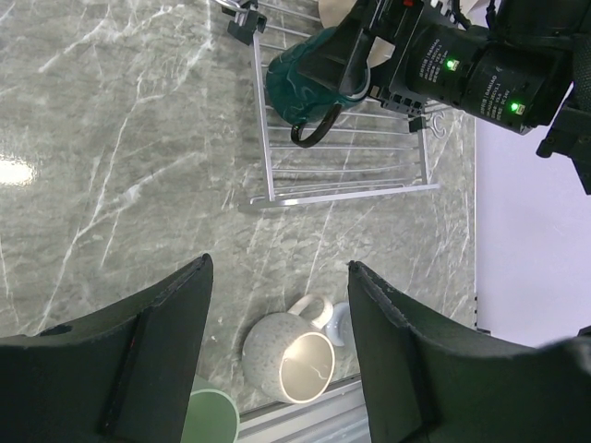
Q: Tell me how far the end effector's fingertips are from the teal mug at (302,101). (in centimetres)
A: 27.4 cm
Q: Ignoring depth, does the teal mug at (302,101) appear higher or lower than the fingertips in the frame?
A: higher
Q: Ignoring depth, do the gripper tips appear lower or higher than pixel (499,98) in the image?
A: lower
